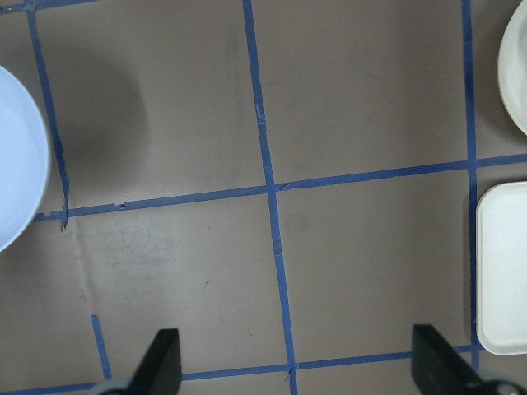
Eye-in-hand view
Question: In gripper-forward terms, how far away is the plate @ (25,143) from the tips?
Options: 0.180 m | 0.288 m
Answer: 0.288 m

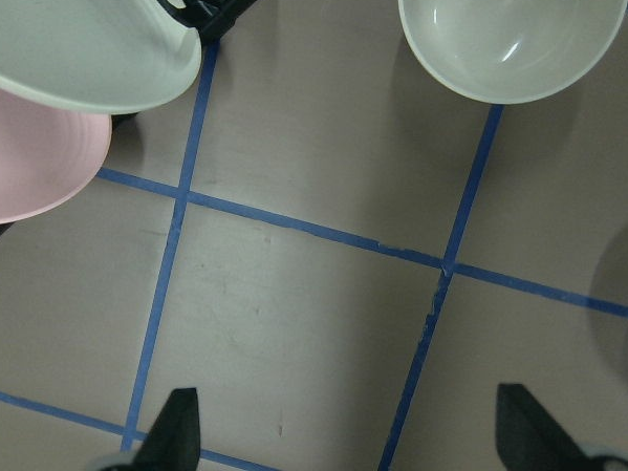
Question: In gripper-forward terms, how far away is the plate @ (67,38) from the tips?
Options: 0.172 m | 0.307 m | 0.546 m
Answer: 0.172 m

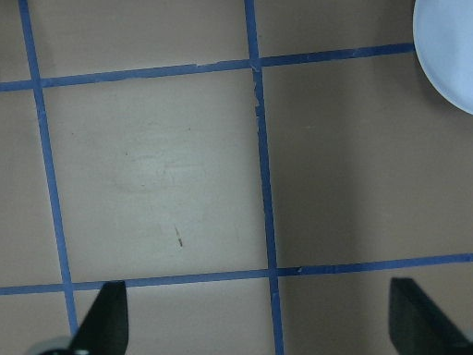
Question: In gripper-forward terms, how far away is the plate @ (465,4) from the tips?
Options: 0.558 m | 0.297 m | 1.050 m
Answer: 0.297 m

